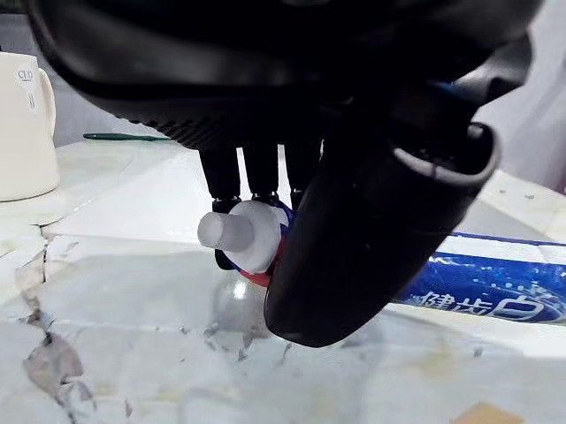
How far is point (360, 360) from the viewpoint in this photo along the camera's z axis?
12.4 cm

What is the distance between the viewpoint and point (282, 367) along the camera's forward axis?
0.384ft

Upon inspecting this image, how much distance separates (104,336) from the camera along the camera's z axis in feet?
0.403

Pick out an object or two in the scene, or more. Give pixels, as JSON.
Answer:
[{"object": "white cap", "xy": [240, 233]}]

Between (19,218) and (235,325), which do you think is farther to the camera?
(19,218)

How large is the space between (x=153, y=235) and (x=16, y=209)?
0.121m

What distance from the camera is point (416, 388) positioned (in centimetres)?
11.5

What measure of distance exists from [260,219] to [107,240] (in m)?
0.156

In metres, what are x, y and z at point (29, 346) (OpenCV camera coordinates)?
(-0.116, 0.053, 0.115)

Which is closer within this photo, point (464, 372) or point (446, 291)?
point (446, 291)

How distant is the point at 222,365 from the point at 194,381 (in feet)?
0.040

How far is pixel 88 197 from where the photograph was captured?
0.265 meters

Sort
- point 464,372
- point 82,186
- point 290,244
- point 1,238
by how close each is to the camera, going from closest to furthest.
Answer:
point 290,244, point 464,372, point 1,238, point 82,186

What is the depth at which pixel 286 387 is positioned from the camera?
0.111 metres

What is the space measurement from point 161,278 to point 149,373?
60 mm

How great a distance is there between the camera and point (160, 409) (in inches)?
4.20

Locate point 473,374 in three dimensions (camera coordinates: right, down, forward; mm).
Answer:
(85, 72, 128)

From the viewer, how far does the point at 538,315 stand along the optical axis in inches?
4.44
